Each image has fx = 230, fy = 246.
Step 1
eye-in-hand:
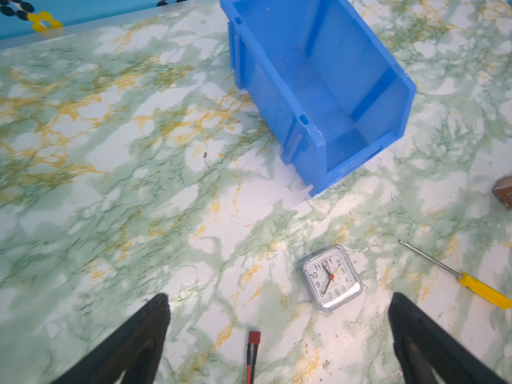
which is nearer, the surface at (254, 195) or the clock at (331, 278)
The clock at (331, 278)
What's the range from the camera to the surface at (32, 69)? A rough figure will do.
About 333 millimeters
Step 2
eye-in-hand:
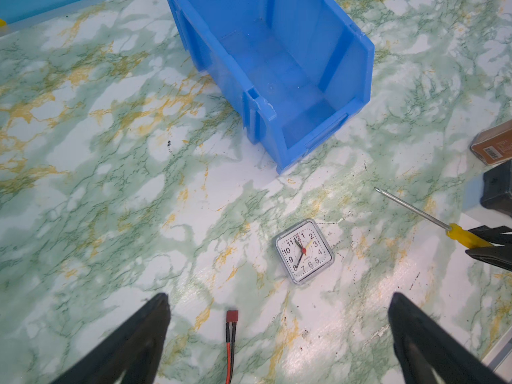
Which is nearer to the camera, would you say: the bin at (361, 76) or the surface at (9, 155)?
The bin at (361, 76)
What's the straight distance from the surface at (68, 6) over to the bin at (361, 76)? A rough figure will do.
About 462 millimeters
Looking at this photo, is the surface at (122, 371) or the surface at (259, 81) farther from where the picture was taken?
The surface at (259, 81)
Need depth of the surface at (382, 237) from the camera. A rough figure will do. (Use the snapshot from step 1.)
About 318 millimeters
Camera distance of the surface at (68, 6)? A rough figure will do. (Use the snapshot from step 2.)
About 366 millimeters
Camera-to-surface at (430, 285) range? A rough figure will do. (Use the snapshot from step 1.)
About 308 millimeters
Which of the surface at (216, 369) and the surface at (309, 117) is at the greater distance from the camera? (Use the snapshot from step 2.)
The surface at (309, 117)
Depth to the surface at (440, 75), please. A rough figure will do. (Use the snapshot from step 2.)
About 361 millimeters
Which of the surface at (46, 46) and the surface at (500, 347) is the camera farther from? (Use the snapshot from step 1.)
The surface at (46, 46)
